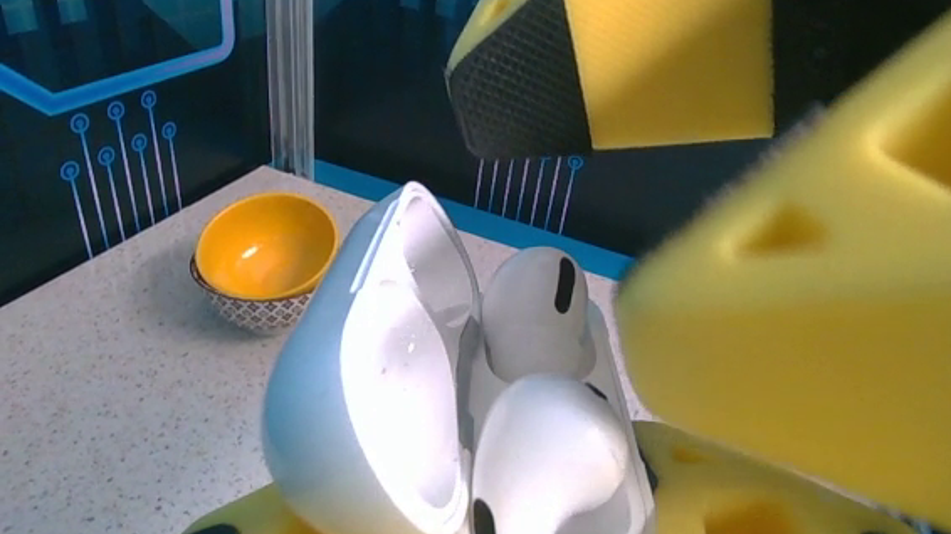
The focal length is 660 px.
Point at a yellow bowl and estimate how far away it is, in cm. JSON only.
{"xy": [266, 249], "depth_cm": 57.3}
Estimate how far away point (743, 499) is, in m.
0.067
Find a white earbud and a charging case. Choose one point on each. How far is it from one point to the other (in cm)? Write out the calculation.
White earbud: pixel (550, 459), depth ≈ 6.0 cm
Charging case: pixel (382, 392), depth ≈ 5.6 cm
Difference in the image plane ≈ 1.6 cm
Depth difference = 6.0 - 5.6 = 0.4 cm
Total distance = sqrt(difference in the image plane^2 + depth difference^2) = sqrt(1.6^2 + 0.4^2) = 1.6 cm
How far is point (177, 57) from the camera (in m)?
0.644
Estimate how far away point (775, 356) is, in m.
0.047
